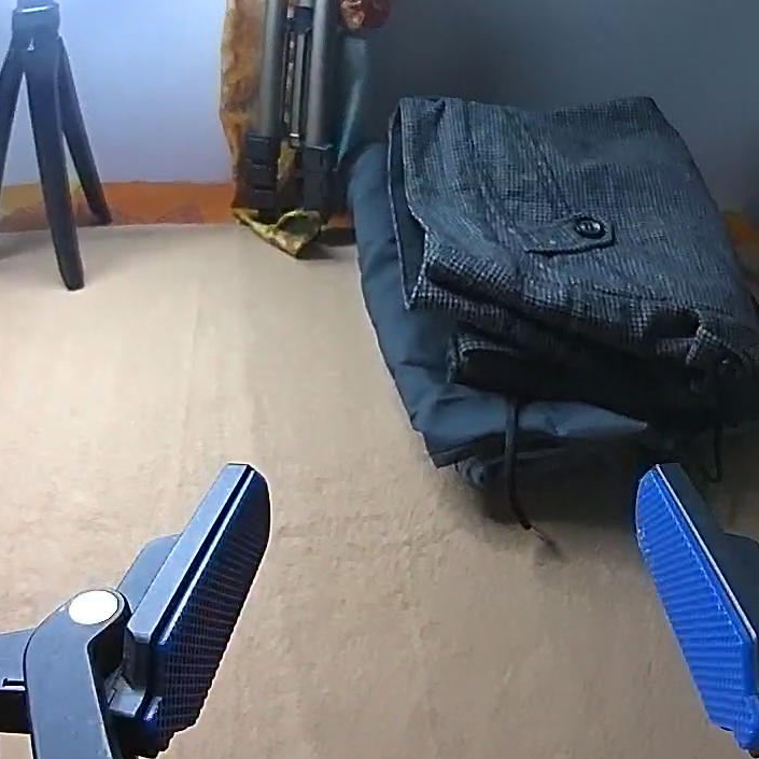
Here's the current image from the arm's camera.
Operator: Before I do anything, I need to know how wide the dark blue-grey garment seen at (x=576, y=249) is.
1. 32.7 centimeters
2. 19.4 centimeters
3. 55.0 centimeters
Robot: 2.
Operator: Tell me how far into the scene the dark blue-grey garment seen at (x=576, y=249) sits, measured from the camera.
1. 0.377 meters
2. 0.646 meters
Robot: 1.
